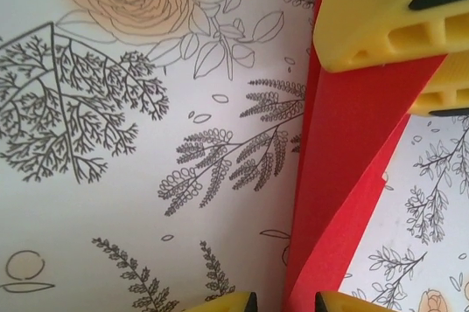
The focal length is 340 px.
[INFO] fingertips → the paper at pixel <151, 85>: 7.8 centimetres
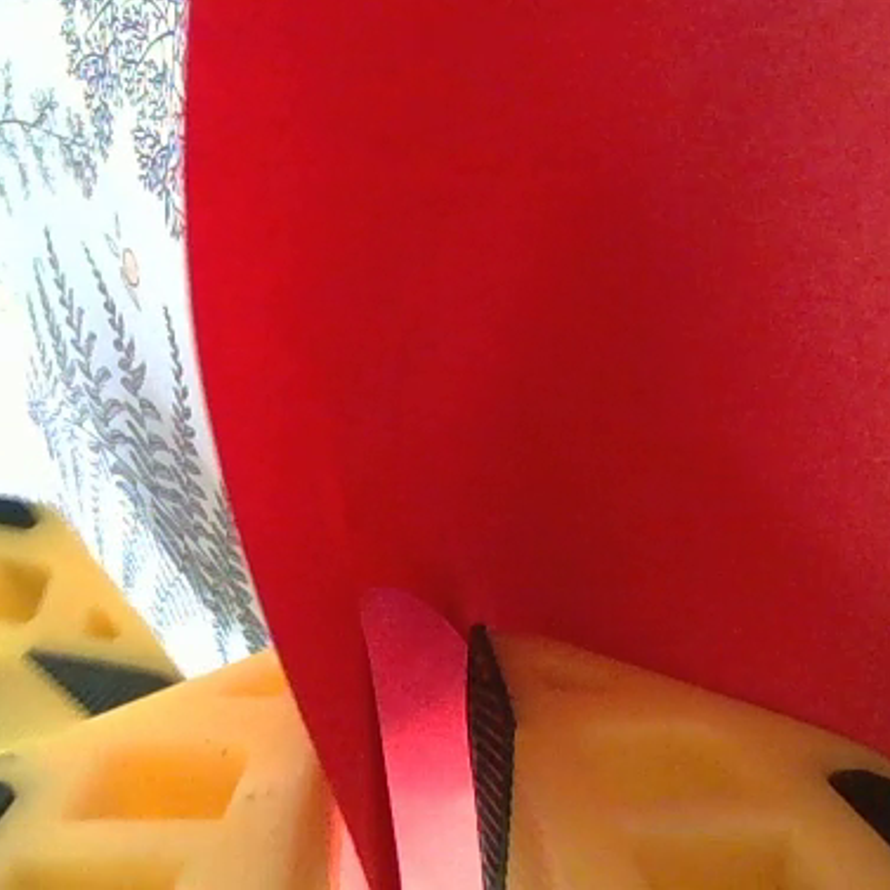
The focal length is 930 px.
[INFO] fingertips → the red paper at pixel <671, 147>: 5.8 centimetres
